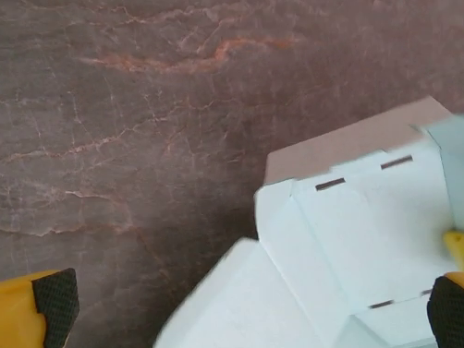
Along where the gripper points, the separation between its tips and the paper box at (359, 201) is 0.145 m.
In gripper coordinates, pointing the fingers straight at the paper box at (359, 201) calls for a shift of 0.072 m to the right and 0.068 m down.
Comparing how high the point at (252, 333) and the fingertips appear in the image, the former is lower.
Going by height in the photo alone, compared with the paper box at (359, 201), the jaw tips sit lower.
